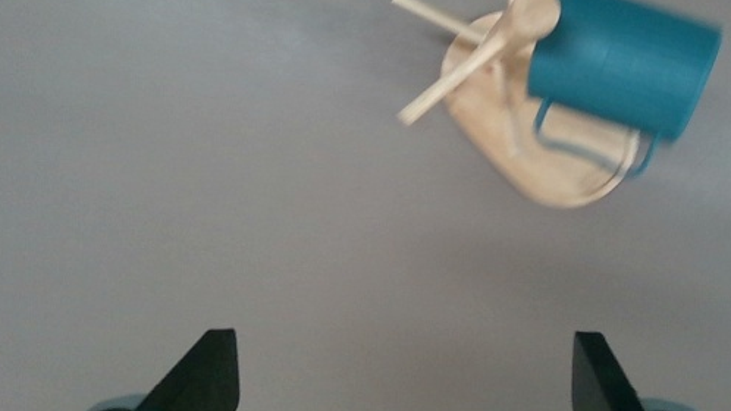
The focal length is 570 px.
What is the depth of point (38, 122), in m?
0.566
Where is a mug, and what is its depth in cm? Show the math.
Location: (627, 62)
Endpoints: (533, 51), (694, 108)
Size in pixels = √((694 − 533)² + (108 − 51)²) = 171 px
Physical size ≈ 9.6 cm
Depth = focal length × physical size ÷ size in pixels = 570 × 9.6 ÷ 171 = 32.0 cm
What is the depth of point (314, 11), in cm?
56.6
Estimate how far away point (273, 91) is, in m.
0.571
